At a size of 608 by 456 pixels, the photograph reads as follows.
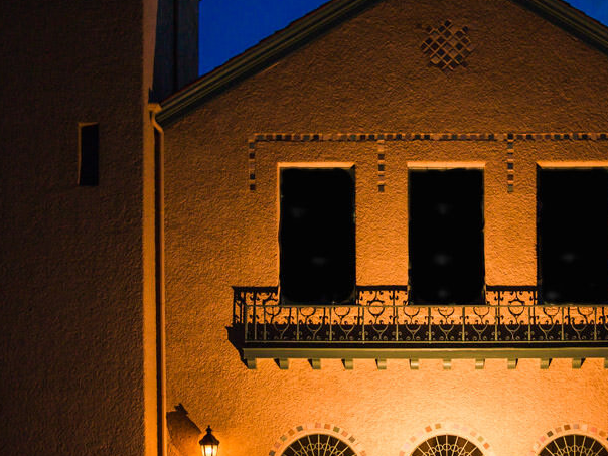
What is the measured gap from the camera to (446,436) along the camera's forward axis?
18661 mm

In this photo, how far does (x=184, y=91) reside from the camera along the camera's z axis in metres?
19.1

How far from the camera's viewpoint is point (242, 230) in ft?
62.7

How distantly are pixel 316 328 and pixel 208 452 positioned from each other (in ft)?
8.08

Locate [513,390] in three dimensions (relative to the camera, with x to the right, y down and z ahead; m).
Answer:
(3.21, 2.48, 18.53)

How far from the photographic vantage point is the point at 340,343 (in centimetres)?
1816

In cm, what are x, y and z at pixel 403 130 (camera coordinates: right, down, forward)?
(154, -152, 1886)

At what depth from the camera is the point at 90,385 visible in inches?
739

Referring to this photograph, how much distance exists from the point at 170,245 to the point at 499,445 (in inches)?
233

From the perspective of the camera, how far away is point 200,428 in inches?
750

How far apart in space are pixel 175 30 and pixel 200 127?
10.1 ft

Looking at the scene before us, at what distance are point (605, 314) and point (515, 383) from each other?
5.66 ft

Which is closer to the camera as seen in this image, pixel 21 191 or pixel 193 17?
pixel 21 191

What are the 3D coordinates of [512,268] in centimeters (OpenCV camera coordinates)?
(321, 63, 1855)

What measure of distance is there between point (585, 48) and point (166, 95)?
6.93 metres

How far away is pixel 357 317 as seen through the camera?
731 inches

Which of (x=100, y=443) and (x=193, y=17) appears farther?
(x=193, y=17)

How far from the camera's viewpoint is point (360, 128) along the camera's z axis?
19.0 m

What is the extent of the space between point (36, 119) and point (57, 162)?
0.75m

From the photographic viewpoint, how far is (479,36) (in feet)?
61.7

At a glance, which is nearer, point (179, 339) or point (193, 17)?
point (179, 339)
